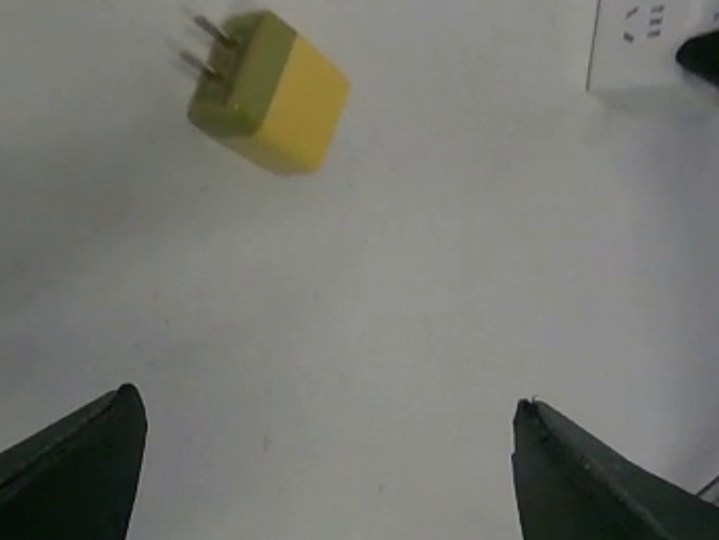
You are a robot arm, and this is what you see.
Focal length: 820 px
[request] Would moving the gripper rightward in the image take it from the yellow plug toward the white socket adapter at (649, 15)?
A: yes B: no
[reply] A
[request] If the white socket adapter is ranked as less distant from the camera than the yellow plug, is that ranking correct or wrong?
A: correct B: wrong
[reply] B
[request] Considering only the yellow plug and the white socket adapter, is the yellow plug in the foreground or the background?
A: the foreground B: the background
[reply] A
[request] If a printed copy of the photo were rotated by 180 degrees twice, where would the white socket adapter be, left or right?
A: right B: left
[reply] A
